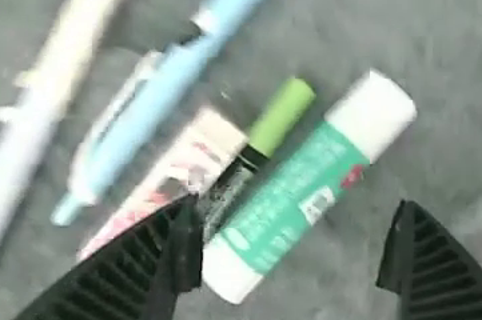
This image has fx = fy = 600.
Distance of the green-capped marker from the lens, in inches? 7.3 in
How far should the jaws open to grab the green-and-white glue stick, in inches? 0.8 in
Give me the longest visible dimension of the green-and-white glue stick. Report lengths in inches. 3.2 in
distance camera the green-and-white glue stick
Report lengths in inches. 7.0 in
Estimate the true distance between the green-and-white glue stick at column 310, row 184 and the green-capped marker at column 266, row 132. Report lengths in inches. 0.8 in
